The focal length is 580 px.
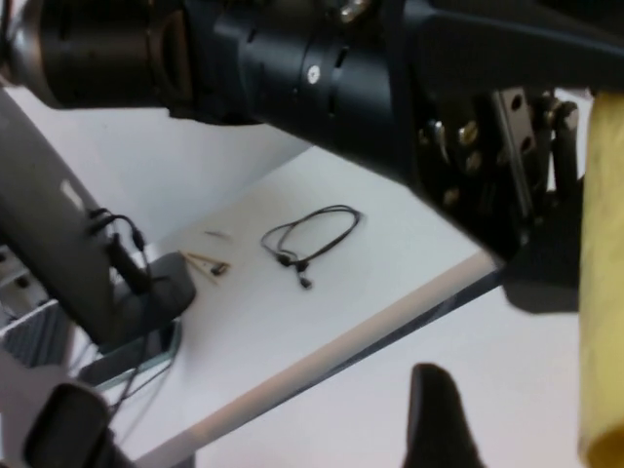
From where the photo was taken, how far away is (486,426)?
452 mm

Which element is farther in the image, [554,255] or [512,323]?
[512,323]

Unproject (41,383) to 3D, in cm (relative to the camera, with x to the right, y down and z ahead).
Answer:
(-20.3, 11.0, 45.8)

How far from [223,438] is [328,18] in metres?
0.49

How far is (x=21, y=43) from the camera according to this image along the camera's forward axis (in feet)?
0.86

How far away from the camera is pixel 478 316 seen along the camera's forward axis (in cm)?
54.9

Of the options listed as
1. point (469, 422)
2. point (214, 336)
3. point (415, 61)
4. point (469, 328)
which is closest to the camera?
point (415, 61)

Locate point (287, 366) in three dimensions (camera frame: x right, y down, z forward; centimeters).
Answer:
(-1.8, 13.9, 65.1)

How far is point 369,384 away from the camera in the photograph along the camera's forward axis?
1.786ft

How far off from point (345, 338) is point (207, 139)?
90.5 cm

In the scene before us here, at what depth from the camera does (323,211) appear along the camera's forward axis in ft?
2.96

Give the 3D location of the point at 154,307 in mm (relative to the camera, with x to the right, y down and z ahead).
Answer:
(-228, 101, 897)

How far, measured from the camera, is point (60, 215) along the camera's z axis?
76.6 cm

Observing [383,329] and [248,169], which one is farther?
[248,169]

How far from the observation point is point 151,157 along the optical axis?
1464mm

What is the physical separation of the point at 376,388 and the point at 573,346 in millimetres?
169

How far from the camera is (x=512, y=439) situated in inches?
17.09

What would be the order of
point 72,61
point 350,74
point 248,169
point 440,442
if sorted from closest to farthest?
point 440,442
point 350,74
point 72,61
point 248,169

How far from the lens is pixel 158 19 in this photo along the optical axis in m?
0.24

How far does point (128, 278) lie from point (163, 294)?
0.239 ft

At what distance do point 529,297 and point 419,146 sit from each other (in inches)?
2.03

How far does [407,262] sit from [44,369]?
40.9 cm

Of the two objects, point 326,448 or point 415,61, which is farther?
point 326,448
